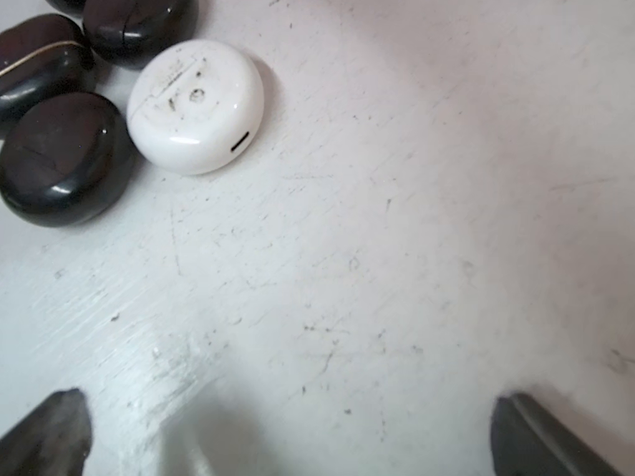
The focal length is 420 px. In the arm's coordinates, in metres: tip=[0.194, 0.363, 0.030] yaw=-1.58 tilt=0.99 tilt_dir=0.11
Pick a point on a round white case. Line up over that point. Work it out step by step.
Round white case: pixel (195, 108)
Going straight down, the gripper lands at: (312, 420)
Error right in the image ≈ -0.034 m
Error up in the image ≈ 0.085 m
Image right, in the arm's axes = (cos(yaw), sin(yaw)) = (cos(-1.58), sin(-1.58)) = (-0.009, -1.000)
Image up, in the arm's axes = (-sin(yaw), cos(yaw)) = (1.000, -0.009)
Move = error right × image right + error up × image up = -0.034 × (-0.009, -1.000) + 0.085 × (1.000, -0.009) = (0.085, 0.033) m
Target = tip + move = (0.194, 0.363) + (0.085, 0.033) = (0.279, 0.396) m
Distance to move = √(0.085² + 0.033²) = 0.091 m
Lined up already (within 0.02 m)? 0.091 ≥ 0.02, so no
